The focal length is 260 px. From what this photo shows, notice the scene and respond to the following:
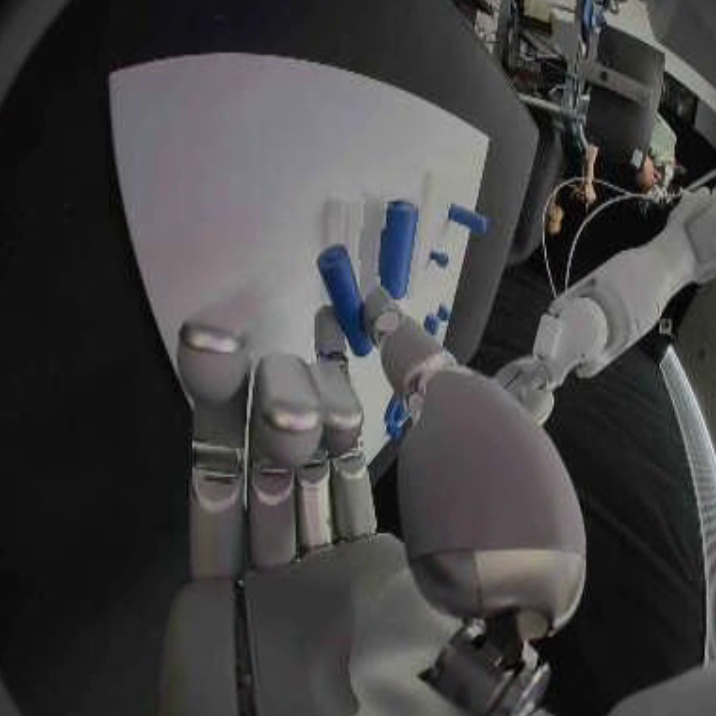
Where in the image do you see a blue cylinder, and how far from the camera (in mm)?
(398, 247), 177 mm

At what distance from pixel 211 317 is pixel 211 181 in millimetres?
56

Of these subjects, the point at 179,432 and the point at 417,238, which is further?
the point at 417,238

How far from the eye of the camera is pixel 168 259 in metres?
0.10

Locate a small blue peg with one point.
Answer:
(347, 296)

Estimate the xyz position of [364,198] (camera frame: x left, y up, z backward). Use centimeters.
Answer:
(-0.4, 8.7, -16.1)

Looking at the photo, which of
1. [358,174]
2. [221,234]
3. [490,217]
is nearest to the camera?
[221,234]

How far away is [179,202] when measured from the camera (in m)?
0.09

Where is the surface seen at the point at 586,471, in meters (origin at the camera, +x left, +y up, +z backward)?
(-1.101, -0.413, -0.854)

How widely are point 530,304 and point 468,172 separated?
204.1 centimetres

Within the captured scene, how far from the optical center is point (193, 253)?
104 millimetres

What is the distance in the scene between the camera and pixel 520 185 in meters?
0.49

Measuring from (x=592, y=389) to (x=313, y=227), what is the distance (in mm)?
1930

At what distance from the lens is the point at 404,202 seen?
0.17m

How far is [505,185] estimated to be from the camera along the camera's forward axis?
40.4 cm

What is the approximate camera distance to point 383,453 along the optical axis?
0.45 metres

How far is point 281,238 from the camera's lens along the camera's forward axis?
139 mm

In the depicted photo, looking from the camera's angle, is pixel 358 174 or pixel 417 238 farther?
pixel 417 238

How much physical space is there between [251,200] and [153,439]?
0.12 m
